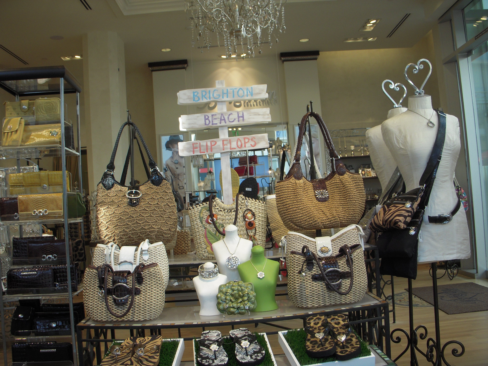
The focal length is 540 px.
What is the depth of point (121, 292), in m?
2.095
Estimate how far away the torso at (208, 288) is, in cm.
215.0
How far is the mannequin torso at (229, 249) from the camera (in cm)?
228.0
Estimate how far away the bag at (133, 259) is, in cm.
227.0
